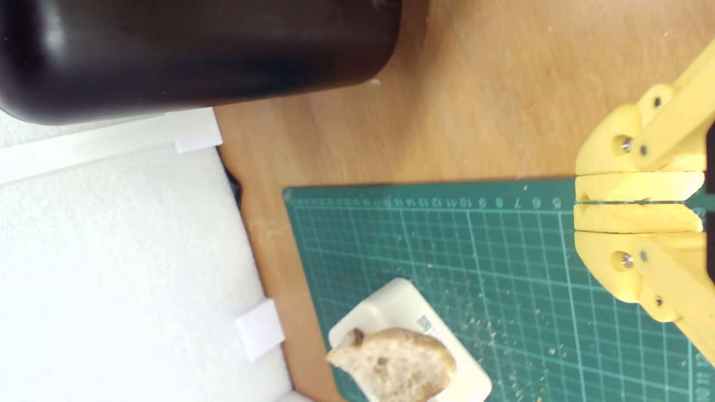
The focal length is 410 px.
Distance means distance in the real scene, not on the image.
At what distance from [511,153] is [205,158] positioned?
0.454m

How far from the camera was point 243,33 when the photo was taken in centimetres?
24.8

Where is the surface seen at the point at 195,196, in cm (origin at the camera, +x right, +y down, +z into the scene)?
(-22.3, -2.2, 61.2)

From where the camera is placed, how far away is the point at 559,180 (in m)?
0.308

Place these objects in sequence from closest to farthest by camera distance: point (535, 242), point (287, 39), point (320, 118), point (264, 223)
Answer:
point (287, 39), point (535, 242), point (320, 118), point (264, 223)

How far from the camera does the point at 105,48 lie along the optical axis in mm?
209

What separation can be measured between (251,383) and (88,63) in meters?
0.584

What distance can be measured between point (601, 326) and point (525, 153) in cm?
14.5

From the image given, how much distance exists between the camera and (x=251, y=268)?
2.211 ft

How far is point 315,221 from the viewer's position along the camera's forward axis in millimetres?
532

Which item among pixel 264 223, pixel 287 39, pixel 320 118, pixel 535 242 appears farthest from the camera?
pixel 264 223

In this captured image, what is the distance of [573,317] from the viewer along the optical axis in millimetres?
332

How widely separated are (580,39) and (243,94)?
0.228 meters

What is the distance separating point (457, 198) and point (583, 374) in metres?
0.177

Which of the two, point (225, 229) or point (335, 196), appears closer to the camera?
point (335, 196)

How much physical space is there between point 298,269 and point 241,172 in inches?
6.79

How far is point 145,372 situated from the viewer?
565 mm

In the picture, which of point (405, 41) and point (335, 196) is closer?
point (405, 41)

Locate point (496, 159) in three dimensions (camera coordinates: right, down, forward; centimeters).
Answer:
(12.4, -4.2, 34.0)

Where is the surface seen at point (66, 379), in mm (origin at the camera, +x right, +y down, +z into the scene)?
(-341, 206, 505)

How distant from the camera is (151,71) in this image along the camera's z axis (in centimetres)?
22.9

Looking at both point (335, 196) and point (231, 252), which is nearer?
point (335, 196)

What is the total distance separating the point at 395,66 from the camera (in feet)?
1.258
